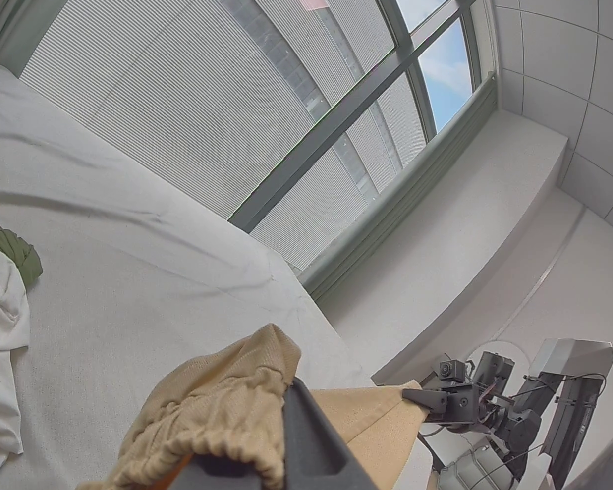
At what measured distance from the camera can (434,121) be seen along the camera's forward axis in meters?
2.006

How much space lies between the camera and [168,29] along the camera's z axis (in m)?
0.757

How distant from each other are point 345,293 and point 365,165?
1042 mm

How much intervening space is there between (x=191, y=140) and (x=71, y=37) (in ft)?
2.315

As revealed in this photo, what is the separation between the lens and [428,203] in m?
2.161

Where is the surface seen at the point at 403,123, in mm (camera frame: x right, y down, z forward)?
(744, -902, 1791)

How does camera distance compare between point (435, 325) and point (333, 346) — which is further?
point (435, 325)

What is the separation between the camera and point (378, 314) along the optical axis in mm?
2011

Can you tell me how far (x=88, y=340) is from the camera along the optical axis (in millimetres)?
247

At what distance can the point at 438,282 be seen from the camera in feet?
6.314

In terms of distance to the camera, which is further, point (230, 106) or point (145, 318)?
point (230, 106)

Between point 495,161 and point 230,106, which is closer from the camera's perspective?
point 230,106

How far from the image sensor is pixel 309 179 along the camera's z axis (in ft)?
5.148

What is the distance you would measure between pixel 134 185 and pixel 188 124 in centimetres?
51.2

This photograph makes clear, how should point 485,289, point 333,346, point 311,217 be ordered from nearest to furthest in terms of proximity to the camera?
1. point 333,346
2. point 311,217
3. point 485,289

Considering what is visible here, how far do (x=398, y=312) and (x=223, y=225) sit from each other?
149.6 centimetres

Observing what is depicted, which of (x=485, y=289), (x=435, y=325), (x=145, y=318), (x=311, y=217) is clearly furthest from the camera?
(x=485, y=289)

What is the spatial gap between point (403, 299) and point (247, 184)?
146.2cm

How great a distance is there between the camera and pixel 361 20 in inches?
47.27

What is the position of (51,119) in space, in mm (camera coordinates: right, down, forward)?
(-774, -399, 504)

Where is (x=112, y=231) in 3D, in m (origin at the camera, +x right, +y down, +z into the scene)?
(-0.404, -0.028, 0.443)

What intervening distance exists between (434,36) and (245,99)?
1437 millimetres

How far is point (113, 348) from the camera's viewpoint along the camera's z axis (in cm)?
27.3
